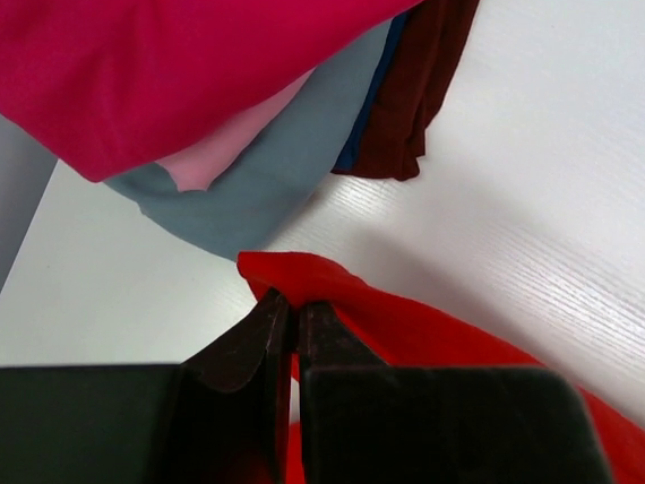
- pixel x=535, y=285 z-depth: 31.4cm
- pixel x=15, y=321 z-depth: 39.9cm
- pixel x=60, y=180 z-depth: 37.8cm
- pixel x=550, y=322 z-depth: 31.4cm
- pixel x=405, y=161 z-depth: 29.8cm
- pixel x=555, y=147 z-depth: 30.4cm
